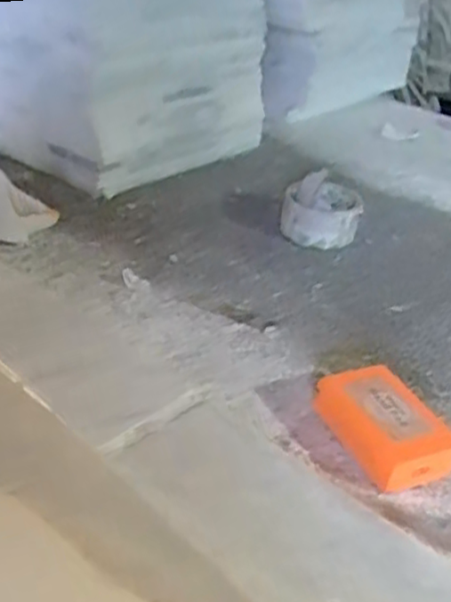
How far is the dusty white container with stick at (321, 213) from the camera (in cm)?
77.2
